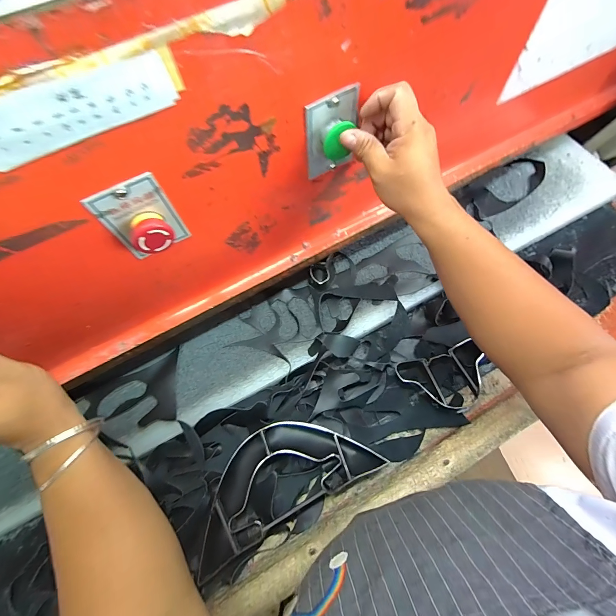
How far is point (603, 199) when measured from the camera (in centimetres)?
57.7

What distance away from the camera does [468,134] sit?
70.3cm

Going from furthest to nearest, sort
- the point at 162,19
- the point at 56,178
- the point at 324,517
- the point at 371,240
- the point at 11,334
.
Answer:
1. the point at 371,240
2. the point at 324,517
3. the point at 11,334
4. the point at 56,178
5. the point at 162,19

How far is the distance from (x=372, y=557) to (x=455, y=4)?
47.4 centimetres

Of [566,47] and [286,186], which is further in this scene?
[566,47]

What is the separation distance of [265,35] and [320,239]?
0.915 ft

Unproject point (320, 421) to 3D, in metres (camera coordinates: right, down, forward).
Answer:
(0.019, 0.169, 0.469)

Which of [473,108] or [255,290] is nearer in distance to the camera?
[255,290]

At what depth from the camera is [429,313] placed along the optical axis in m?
0.540

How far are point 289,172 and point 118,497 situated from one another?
357 mm

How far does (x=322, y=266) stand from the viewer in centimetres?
52.1

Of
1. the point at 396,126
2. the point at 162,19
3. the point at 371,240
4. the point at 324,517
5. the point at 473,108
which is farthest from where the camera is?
the point at 473,108

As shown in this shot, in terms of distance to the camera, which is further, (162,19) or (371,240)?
(371,240)

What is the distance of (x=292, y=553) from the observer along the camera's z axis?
0.385 meters

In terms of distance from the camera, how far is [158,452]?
0.450m

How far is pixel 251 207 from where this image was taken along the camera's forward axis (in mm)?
372

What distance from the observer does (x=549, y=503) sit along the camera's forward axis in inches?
8.94

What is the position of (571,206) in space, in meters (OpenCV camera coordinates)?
(0.483, -0.185, 0.578)

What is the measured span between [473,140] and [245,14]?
66.7cm

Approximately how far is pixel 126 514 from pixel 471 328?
37.7 cm

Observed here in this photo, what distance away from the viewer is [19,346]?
34.3cm

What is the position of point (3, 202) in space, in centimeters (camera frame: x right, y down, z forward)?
(-22.3, -7.7, 23.1)

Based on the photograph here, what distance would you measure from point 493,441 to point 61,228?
53.5cm
